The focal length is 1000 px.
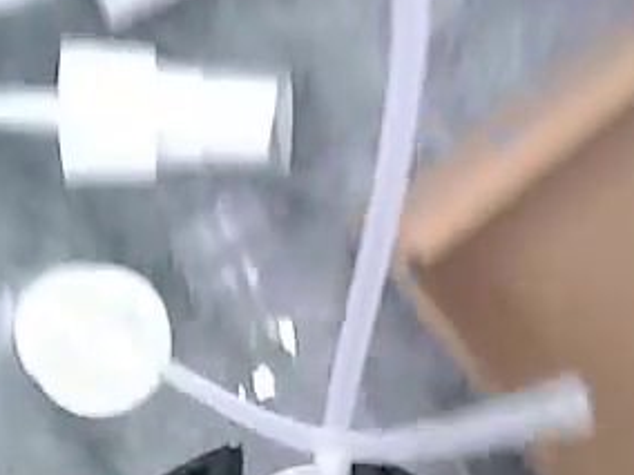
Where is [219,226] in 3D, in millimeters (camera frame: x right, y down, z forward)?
(-19, -2, 200)

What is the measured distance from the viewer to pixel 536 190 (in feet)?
0.68

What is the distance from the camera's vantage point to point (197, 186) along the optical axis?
0.20 meters

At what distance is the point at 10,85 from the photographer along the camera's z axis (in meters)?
0.20

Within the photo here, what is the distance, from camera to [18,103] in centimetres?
19.5

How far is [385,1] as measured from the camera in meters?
0.20

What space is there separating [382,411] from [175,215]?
0.06m

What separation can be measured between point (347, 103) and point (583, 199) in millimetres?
53

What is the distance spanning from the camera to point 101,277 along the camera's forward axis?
19.8 centimetres

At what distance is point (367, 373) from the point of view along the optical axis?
20.6 cm

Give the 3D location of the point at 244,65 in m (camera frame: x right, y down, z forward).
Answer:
(-0.014, -0.033, 0.198)

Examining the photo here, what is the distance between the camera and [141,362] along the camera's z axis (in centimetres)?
20.1

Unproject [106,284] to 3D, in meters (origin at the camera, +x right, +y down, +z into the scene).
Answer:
(-0.041, 0.009, 0.198)

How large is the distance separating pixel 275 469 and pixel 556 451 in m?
0.06

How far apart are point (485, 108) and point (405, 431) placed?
0.07 meters

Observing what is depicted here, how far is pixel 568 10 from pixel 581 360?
72 mm

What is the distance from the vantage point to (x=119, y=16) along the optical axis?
0.20 metres

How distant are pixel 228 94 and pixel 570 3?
7.0 centimetres
